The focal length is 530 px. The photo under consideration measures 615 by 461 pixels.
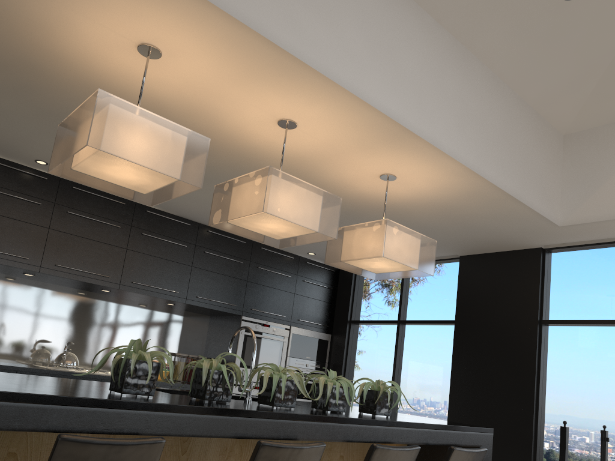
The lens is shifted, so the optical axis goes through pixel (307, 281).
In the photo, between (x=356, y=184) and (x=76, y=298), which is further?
(x=76, y=298)

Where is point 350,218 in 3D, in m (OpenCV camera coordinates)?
(0.40, -0.58, 4.91)

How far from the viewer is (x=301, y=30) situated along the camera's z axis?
102 inches

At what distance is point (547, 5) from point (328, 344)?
4.51 m

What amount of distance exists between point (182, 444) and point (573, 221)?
3.51 m

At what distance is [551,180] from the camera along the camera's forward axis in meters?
4.34

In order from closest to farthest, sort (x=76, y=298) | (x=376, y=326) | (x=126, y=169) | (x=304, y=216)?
(x=126, y=169)
(x=304, y=216)
(x=76, y=298)
(x=376, y=326)

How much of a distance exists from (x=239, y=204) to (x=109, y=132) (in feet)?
2.81

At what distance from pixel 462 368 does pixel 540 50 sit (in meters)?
3.01

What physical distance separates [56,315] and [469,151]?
420 centimetres

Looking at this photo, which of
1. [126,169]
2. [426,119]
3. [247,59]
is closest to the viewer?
[126,169]

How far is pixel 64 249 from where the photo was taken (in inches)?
187

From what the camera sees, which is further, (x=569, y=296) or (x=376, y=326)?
(x=376, y=326)

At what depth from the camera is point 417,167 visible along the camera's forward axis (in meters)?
3.62

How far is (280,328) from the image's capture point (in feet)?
20.8

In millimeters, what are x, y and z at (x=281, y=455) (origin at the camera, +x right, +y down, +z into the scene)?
(-109, 724, 2204)

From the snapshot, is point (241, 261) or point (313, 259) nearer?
point (241, 261)

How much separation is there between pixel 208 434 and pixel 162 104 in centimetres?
205

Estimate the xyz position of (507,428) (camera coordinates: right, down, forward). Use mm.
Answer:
(1845, 1360, 4884)

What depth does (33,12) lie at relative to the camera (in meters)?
2.47

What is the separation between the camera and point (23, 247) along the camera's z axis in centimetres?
453

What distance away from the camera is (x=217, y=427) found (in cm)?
214

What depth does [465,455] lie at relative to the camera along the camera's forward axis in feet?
10.1
